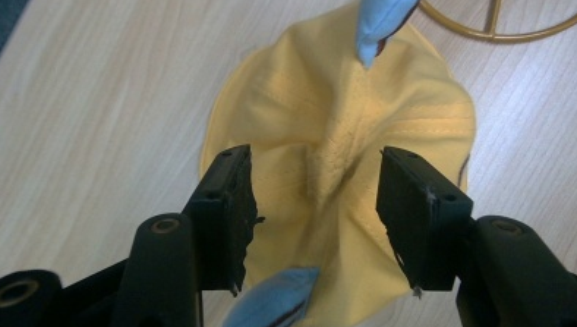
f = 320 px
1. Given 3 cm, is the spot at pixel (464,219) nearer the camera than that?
Nope.
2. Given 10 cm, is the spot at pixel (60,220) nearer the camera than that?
Nope.
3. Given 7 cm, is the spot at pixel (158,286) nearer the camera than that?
Yep.
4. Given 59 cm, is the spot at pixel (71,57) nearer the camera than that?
Yep.
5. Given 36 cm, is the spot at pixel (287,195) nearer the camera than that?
Yep.
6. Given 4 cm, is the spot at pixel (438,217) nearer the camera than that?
Nope.
